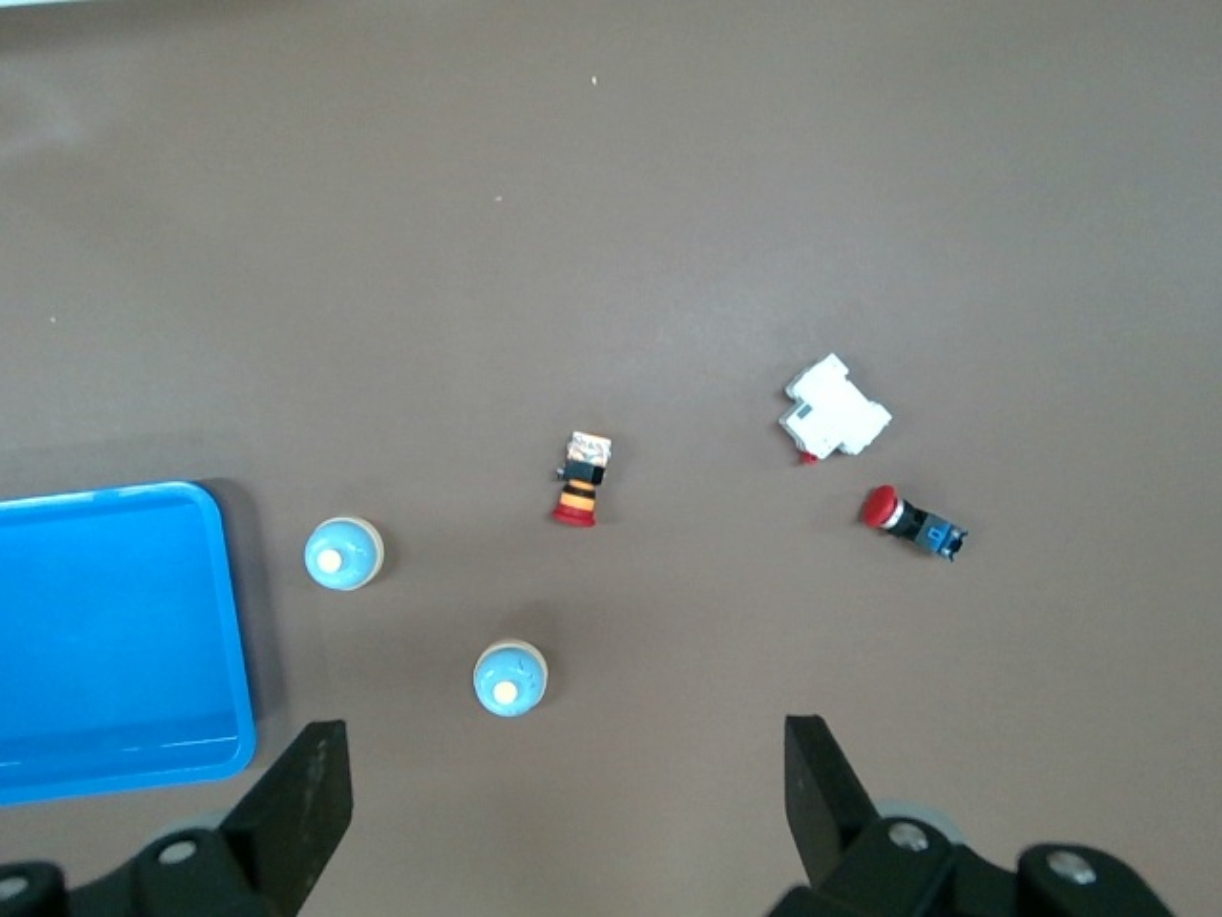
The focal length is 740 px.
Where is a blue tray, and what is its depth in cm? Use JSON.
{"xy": [125, 696], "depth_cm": 66.0}
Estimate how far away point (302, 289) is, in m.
0.64
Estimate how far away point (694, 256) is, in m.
0.63
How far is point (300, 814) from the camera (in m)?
0.12
